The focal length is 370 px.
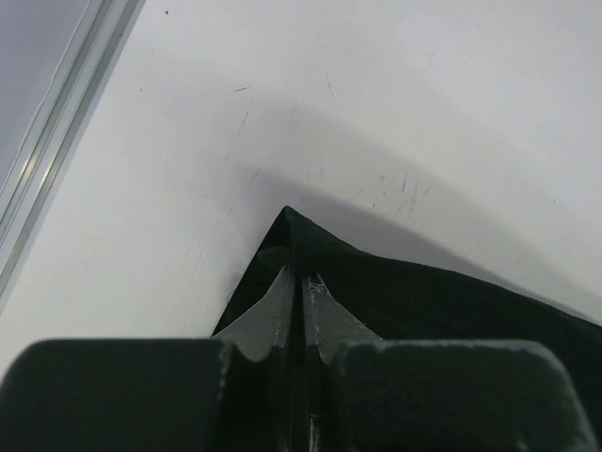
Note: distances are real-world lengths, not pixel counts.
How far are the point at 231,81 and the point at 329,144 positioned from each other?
0.322ft

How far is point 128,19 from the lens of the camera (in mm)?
312

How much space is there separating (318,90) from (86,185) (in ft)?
0.69

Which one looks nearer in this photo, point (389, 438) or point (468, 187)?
point (389, 438)

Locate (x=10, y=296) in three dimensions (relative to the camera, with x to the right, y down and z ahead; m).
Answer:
(-0.245, 0.054, 0.305)

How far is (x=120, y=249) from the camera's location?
12.13 inches

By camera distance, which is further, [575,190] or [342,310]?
[575,190]

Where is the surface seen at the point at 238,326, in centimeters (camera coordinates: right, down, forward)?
(-1.5, 2.2, 8.6)

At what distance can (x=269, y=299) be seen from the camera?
0.345 feet

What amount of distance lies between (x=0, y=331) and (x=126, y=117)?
20.8 centimetres

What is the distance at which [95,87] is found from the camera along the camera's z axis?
312mm

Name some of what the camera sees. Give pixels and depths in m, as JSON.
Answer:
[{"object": "aluminium frame rail", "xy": [56, 141], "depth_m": 0.313}]

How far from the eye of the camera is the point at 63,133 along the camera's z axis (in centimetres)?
31.2

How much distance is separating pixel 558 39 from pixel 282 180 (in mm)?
272

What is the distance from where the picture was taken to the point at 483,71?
0.32m

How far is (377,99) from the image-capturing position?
1.035 feet

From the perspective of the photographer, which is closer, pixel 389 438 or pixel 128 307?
pixel 389 438

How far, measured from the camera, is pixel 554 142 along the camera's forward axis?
32.2cm
